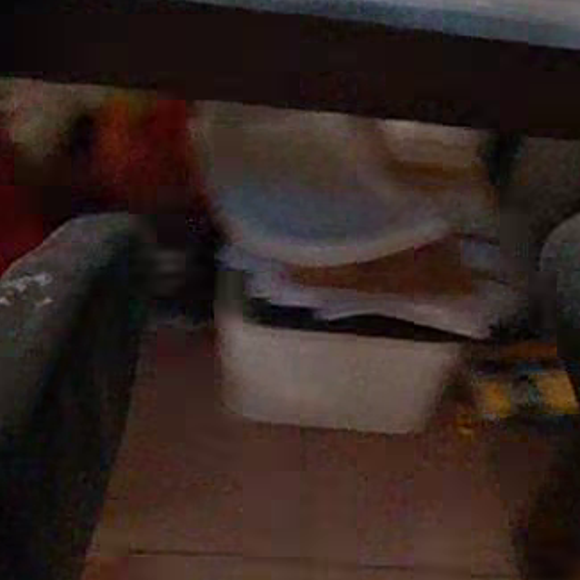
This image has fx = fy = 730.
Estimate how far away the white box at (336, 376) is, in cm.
91.2
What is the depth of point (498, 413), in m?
0.911
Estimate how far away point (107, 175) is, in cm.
90.6
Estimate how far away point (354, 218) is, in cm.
85.1
